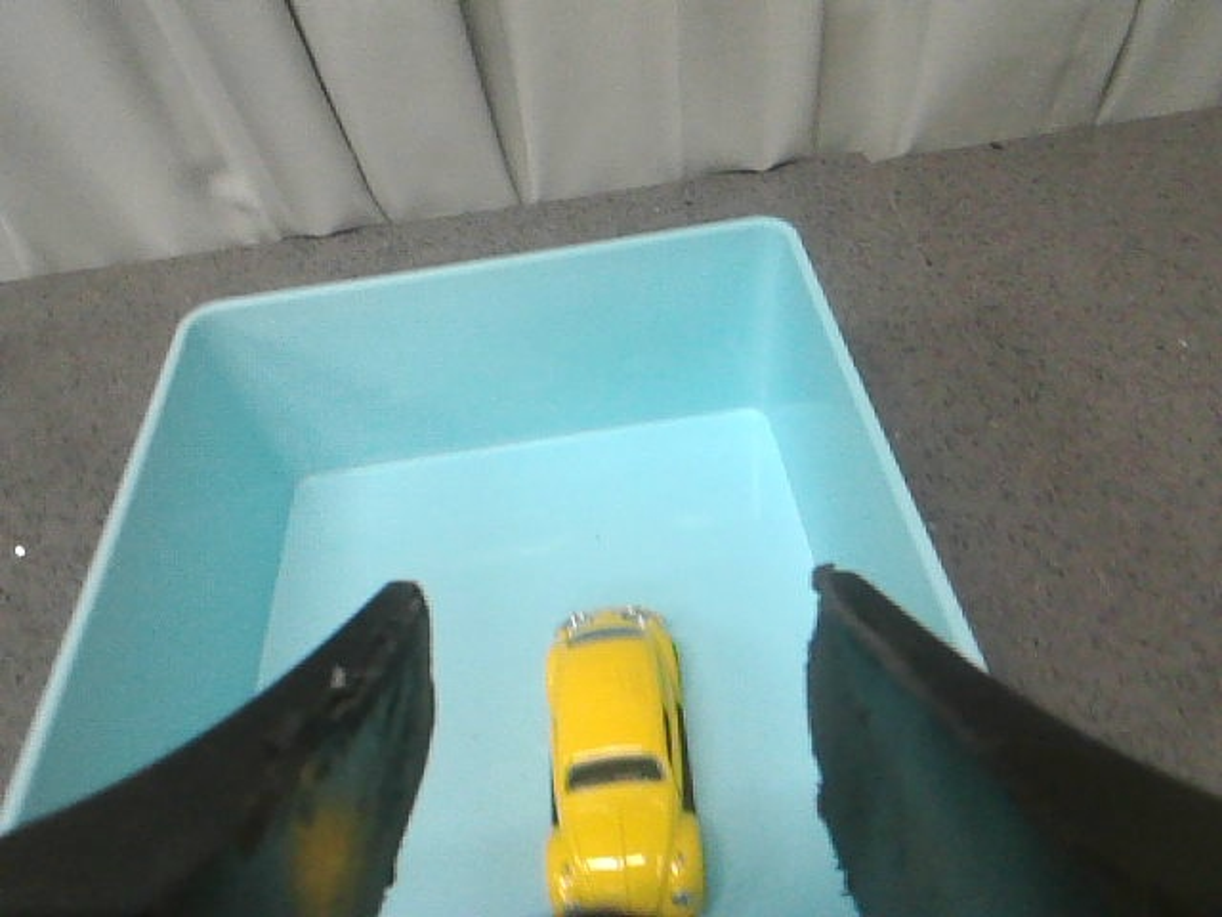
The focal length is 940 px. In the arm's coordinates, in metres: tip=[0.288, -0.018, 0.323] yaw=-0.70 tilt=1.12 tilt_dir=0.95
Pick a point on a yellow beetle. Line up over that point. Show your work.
Yellow beetle: pixel (625, 854)
Going straight down, the gripper lands: below the picture
Offset right in the picture ≈ -0.020 m
Offset up in the picture ≈ 0.041 m
Picture right, in the arm's axes = (cos(yaw), sin(yaw)) = (cos(-0.70), sin(-0.70)) = (0.765, -0.644)
Picture up, in the arm's axes = (-sin(yaw), cos(yaw)) = (0.644, 0.765)
Move = offset right · picture right + offset up · picture up = -0.020 · (0.765, -0.644) + 0.041 · (0.644, 0.765) = (0.011, 0.044) m
Target = tip + move = (0.288, -0.018) + (0.011, 0.044) = (0.299, 0.026) m
Length of the move = √(0.011² + 0.044²) = 0.045 m
Lined up already (within 0.02 m)? 0.045 ≥ 0.02, so no
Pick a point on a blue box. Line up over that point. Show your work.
Blue box: pixel (548, 434)
Going straight down, the gripper lands: below the picture
Offset right in the picture ≈ -0.057 m
Offset up in the picture ≈ 0.234 m
Picture right, in the arm's axes = (cos(yaw), sin(yaw)) = (cos(-0.70), sin(-0.70)) = (0.765, -0.644)
Picture up, in the arm's axes = (-sin(yaw), cos(yaw)) = (0.644, 0.765)
Move = offset right · picture right + offset up · picture up = -0.057 · (0.765, -0.644) + 0.234 · (0.644, 0.765) = (0.107, 0.216) m
Target = tip + move = (0.288, -0.018) + (0.107, 0.216) = (0.395, 0.198) m
Length of the move = √(0.107² + 0.216²) = 0.241 m
Lined up already (within 0.02 m)? 0.241 ≥ 0.02, so no
